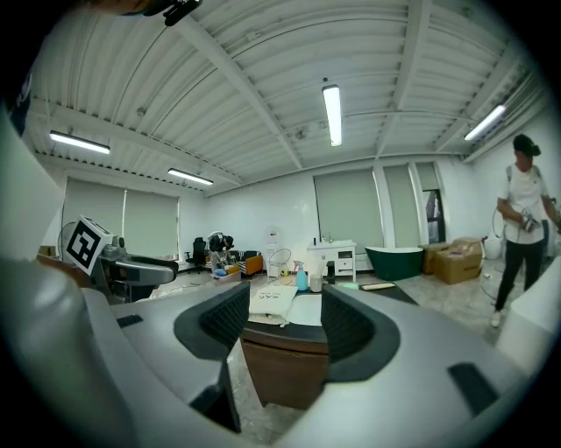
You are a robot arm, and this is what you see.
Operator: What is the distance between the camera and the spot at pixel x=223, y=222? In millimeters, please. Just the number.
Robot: 4239
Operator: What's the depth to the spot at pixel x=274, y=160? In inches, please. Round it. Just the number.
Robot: 119
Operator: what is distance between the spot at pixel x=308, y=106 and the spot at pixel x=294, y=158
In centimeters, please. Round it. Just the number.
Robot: 119
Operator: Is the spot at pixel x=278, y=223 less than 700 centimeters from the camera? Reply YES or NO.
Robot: YES
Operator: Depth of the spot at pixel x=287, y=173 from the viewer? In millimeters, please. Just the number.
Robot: 3512
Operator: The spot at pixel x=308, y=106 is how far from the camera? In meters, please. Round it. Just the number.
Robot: 1.52
